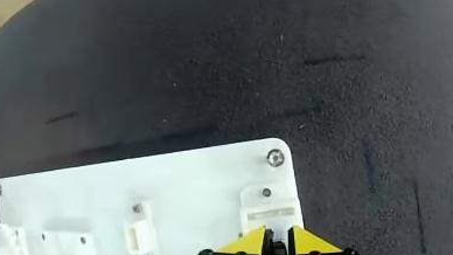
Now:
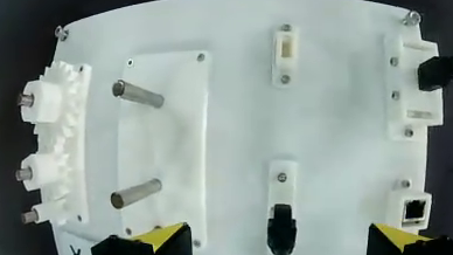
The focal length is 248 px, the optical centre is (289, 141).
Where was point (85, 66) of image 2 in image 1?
[19, 229]
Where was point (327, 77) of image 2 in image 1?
[186, 251]
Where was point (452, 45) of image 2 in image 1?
[348, 157]
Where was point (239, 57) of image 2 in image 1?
[113, 236]
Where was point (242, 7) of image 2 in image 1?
[103, 182]
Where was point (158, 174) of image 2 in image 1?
out of view
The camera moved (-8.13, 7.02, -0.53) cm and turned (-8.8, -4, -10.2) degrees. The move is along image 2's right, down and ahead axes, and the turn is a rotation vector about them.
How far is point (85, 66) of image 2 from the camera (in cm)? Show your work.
Same point in image 1: (19, 229)
Lens distortion: too large to triangulate
Depth by eye ≈ 13.0 cm
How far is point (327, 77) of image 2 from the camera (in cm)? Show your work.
Same point in image 1: (186, 251)
Lens distortion: too large to triangulate
Depth by eye ≈ 14.1 cm
